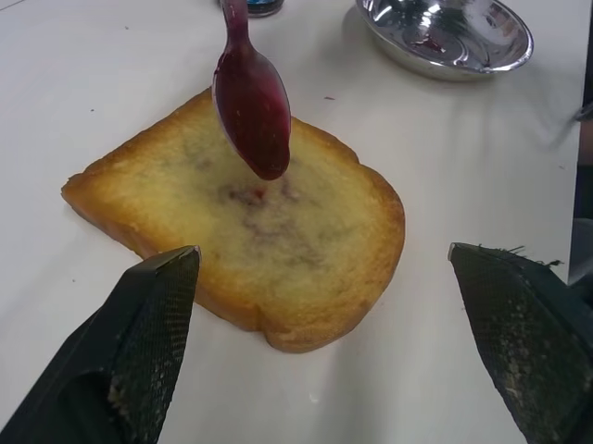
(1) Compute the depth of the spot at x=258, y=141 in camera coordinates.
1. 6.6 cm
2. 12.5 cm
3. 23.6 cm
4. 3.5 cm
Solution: 2
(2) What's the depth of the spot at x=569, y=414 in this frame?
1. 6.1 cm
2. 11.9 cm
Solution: 1
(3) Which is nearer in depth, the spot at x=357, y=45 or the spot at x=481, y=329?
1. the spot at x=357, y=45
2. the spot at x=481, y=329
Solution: 2
